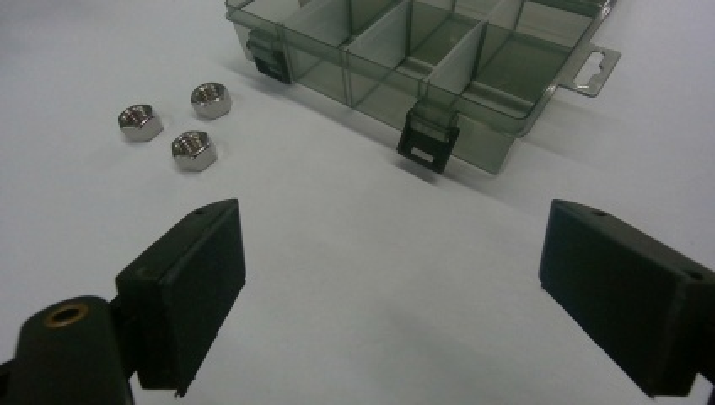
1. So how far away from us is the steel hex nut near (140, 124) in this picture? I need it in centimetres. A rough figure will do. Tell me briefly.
Roughly 22 cm from the viewpoint.
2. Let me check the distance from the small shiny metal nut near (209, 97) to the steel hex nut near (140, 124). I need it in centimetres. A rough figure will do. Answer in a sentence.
That's roughly 4 cm.
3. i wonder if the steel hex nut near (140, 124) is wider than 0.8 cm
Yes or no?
Yes
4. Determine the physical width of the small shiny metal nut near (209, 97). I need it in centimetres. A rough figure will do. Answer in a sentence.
I'd estimate 2 cm.
